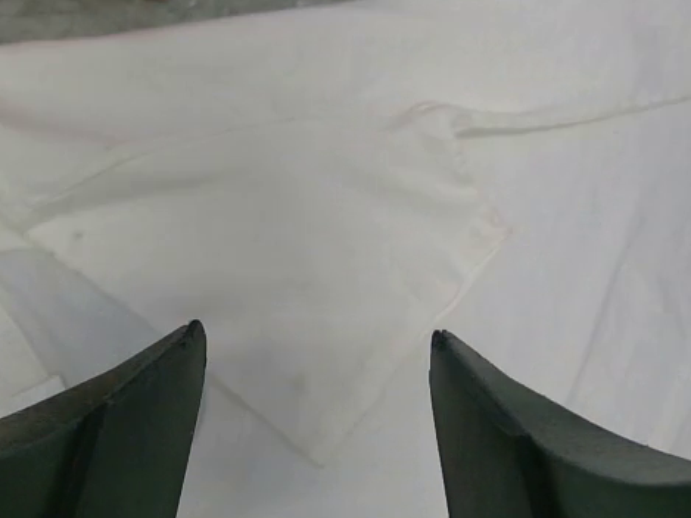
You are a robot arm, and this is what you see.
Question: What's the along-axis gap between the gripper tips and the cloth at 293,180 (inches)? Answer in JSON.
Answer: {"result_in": 6.0}

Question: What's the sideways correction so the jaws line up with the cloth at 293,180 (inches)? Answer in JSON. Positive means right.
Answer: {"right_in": -0.8}

